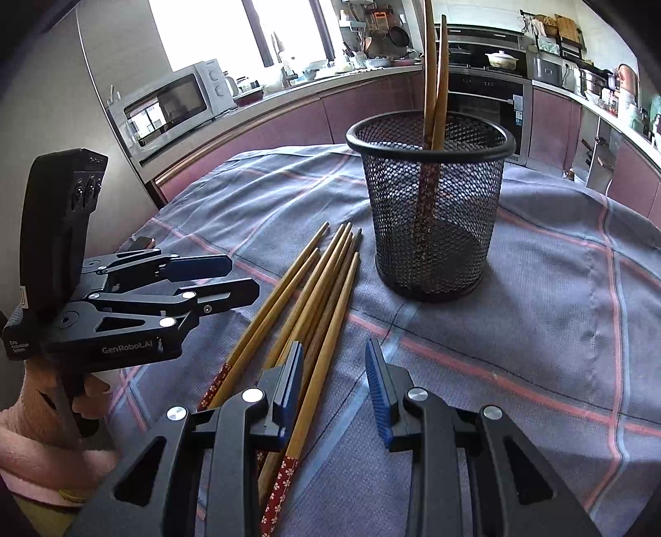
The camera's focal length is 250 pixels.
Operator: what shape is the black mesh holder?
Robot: it's a round, open-topped cup that gets a bit narrower toward the bottom.
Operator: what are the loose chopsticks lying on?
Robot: the checked tablecloth
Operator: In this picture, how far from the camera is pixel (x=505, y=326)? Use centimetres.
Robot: 12.4 cm
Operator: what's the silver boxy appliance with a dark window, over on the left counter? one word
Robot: microwave
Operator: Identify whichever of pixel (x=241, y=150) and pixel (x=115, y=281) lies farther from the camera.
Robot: pixel (x=241, y=150)
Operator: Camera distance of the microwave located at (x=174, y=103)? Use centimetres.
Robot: 55.6 cm
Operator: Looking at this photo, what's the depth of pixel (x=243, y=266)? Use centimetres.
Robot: 21.4 cm
